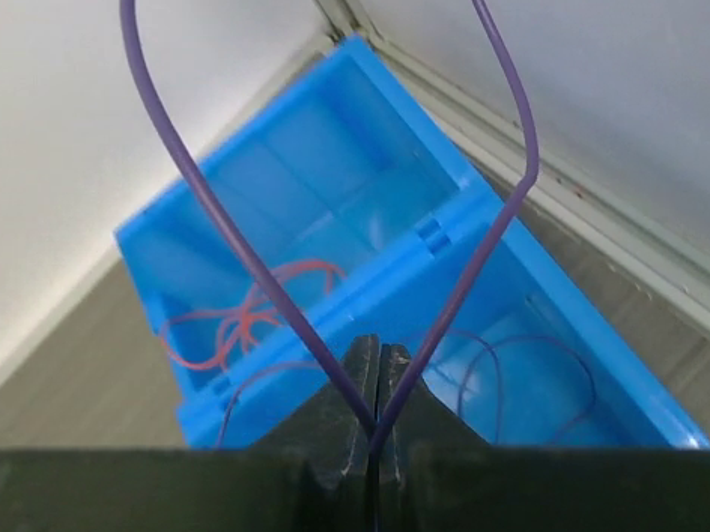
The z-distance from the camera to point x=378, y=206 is 44.4 centimetres.
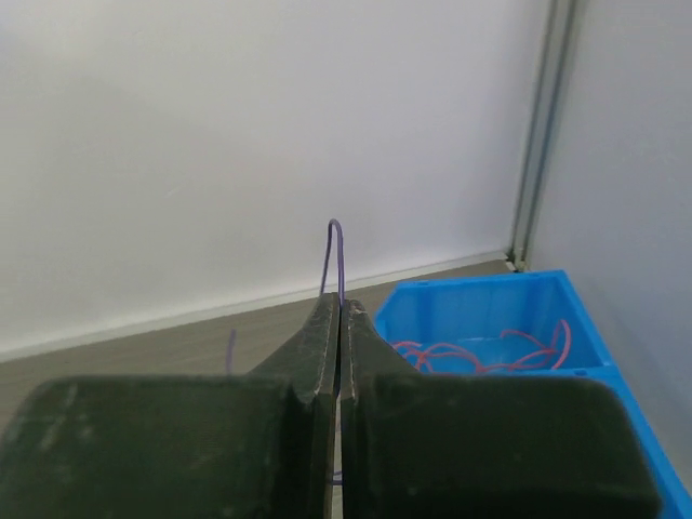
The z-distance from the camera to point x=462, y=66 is 53.4 centimetres.
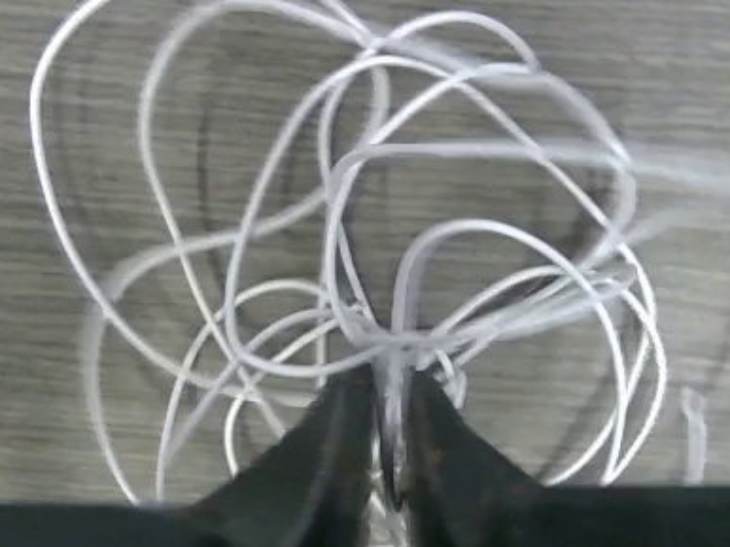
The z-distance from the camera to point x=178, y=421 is 17.3 centimetres.
